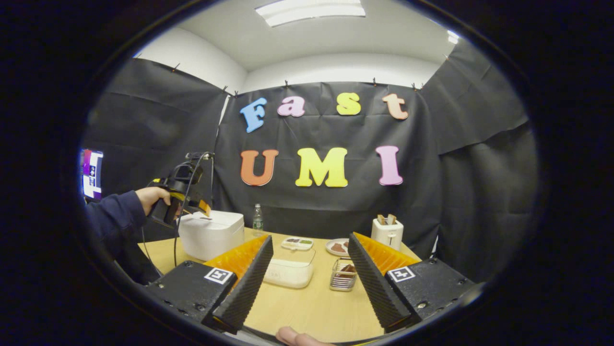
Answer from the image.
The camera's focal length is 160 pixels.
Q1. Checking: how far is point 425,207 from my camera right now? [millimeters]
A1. 852

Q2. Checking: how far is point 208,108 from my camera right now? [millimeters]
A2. 1085

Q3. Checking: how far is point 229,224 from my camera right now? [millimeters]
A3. 513

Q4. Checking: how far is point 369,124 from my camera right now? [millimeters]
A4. 1070

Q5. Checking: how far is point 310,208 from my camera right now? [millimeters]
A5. 1058

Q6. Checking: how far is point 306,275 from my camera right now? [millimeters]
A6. 408

